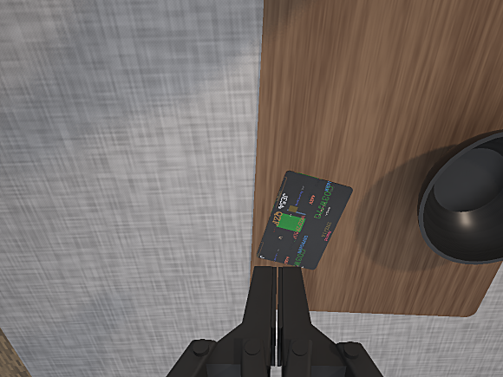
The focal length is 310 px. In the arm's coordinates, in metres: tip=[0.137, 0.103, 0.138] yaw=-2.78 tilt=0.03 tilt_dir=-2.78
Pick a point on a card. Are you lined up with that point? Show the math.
Card: pixel (303, 220)
Going straight down, the gripper lands at: (274, 169)
Gap right in the picture ≈ 0.023 m
Gap up in the picture ≈ -0.045 m
Picture right, in the arm's axes = (cos(yaw), sin(yaw)) = (cos(-2.78), sin(-2.78)) = (-0.935, -0.354)
Picture up, in the arm's axes = (-sin(yaw), cos(yaw)) = (0.354, -0.935)
Move = gap right × picture right + gap up × picture up = 0.023 × (-0.935, -0.354) + (-0.045) × (0.354, -0.935) = (-0.037, 0.034) m
Target = tip + move = (0.137, 0.103) + (-0.037, 0.034) = (0.100, 0.137) m
Length of the move = √((-0.037)² + 0.034²) = 0.050 m
Lined up (within 0.02 m)? 0.050 ≥ 0.02, so no
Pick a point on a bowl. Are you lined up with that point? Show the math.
Bowl: pixel (490, 197)
Going straight down, the gripper lands at: (274, 169)
Gap right in the picture ≈ 0.165 m
Gap up in the picture ≈ -0.021 m
Picture right, in the arm's axes = (cos(yaw), sin(yaw)) = (cos(-2.78), sin(-2.78)) = (-0.935, -0.354)
Picture up, in the arm's axes = (-sin(yaw), cos(yaw)) = (0.354, -0.935)
Move = gap right × picture right + gap up × picture up = 0.165 × (-0.935, -0.354) + (-0.021) × (0.354, -0.935) = (-0.162, -0.039) m
Target = tip + move = (0.137, 0.103) + (-0.162, -0.039) = (-0.025, 0.064) m
Length of the move = √((-0.162)² + (-0.039)²) = 0.167 m
Lined up (within 0.02 m)? 0.167 ≥ 0.02, so no
